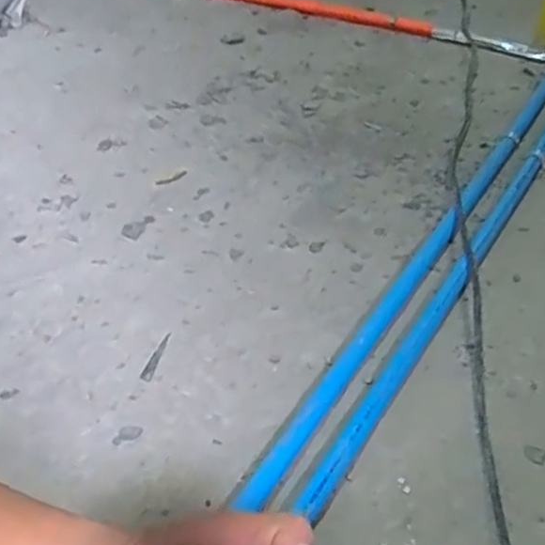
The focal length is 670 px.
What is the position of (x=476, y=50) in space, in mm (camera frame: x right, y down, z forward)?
(354, -384, 1132)

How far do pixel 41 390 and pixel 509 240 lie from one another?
0.526 meters

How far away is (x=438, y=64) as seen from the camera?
1094 millimetres

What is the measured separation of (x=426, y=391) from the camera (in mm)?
610

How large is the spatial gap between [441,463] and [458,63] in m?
0.748

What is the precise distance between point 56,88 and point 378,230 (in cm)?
64.1

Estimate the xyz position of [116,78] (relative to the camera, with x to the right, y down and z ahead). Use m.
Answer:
(-0.251, -0.316, 1.144)

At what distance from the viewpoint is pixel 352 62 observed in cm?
111.7

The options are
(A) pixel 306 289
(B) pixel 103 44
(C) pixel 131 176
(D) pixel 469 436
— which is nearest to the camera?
(D) pixel 469 436

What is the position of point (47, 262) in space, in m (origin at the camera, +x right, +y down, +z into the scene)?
(-0.259, -0.010, 0.816)

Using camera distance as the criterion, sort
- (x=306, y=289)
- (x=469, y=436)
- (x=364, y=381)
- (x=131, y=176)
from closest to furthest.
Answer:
(x=469, y=436)
(x=364, y=381)
(x=306, y=289)
(x=131, y=176)

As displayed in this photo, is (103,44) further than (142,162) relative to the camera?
Yes

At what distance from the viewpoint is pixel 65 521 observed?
1.070 ft

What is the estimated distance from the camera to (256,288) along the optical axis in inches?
29.25

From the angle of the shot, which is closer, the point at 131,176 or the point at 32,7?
the point at 131,176

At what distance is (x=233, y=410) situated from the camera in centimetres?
61.5

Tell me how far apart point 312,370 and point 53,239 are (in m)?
0.392

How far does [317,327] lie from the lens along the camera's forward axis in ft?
2.234

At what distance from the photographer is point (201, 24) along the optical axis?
4.169 ft

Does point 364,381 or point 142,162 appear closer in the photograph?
point 364,381

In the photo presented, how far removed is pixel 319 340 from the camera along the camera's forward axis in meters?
0.663

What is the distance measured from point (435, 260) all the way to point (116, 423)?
378 mm

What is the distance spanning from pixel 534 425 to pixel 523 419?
1.0 centimetres
